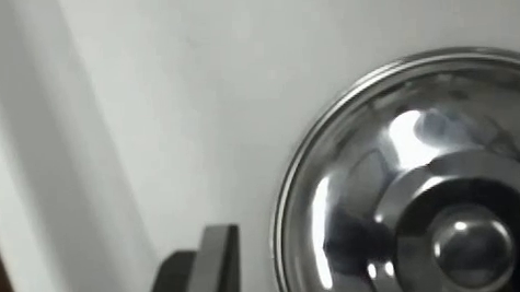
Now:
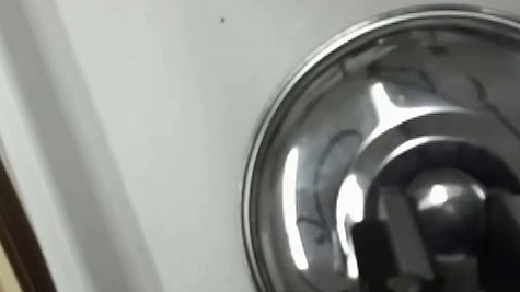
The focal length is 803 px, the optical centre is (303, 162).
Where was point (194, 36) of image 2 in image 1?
[283, 138]
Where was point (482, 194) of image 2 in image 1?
moved
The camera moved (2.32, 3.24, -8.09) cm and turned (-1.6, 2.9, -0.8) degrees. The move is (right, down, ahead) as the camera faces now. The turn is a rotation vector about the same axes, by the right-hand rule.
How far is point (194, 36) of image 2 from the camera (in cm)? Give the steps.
Match in image 1: (283, 138)
Lens distortion: small
With the camera's turn undone = (283, 138) rotated by (1.6, -2.9, 0.8) degrees = (243, 115)
Disparity in y = 115 - 36 = 79 px
Pixels from centre = 115 - 162 = -47 px
Depth = (focal length * move down - pixels from centre * move ahead) / disparity = (803 * 3.24 - (-47) * (-8.09)) / 79 = (2601.72 - 380.23) / 79 = 2221.49 / 79 = 28.1 cm
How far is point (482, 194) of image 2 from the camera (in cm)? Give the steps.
Match in image 1: it moved, so can't triangulate
Depth ~ 17.5 cm
